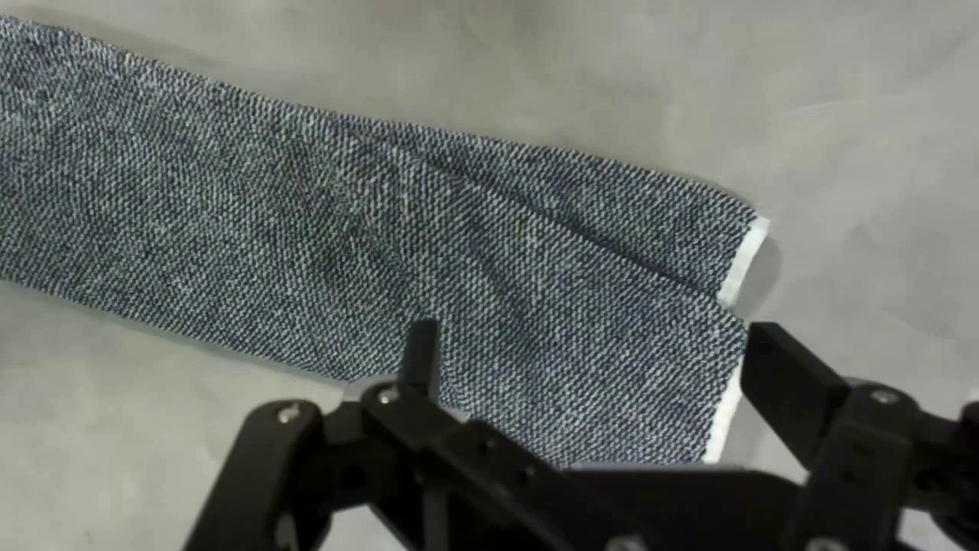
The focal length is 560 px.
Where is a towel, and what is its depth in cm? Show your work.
Pixel: (270, 224)
Edge pixels: (329, 376), (390, 122)
Size in the image = √((390 − 329)² + (376 − 122)²) = 261 px
Actual size ≈ 13.7 cm
Distance from the camera = focal length × actual size / size in the image = 560 × 13.7 / 261 = 29.4 cm
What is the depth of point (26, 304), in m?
0.33
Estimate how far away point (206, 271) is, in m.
0.29
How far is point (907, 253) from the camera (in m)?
0.29
